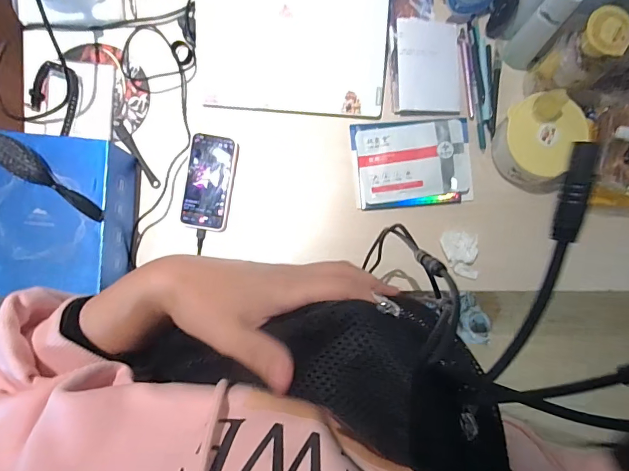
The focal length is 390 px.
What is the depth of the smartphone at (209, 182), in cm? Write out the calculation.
Edge pixels: (217, 136), (203, 230)
True size parallel to the image plane ≈ 15.3 cm
Size in the image = √((217 − 203)² + (230 − 136)²) = 95 px
Depth = focal length × true size ÷ size in the image = 390 × 15.3 ÷ 95 = 62.8 cm
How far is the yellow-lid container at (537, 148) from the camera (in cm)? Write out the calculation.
Edge pixels: (568, 95), (506, 181)
True size parallel to the image plane ≈ 16.8 cm
Size in the image = √((568 − 506)² + (181 − 95)²) = 106 px
Depth = focal length × true size ÷ size in the image = 390 × 16.8 ÷ 106 = 61.8 cm
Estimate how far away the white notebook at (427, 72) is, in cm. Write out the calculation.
Edge pixels: (427, 20), (427, 115)
True size parallel to the image plane ≈ 15.8 cm
Size in the image = 115 − 20 = 95 px
Depth = focal length × true size ÷ size in the image = 390 × 15.8 ÷ 95 = 64.9 cm
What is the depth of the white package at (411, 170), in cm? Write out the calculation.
Edge pixels: (354, 162), (470, 163)
True size parallel to the image plane ≈ 19.1 cm
Size in the image = √((470 − 354)² + (163 − 162)²) = 116 px
Depth = focal length × true size ÷ size in the image = 390 × 19.1 ÷ 116 = 64.2 cm
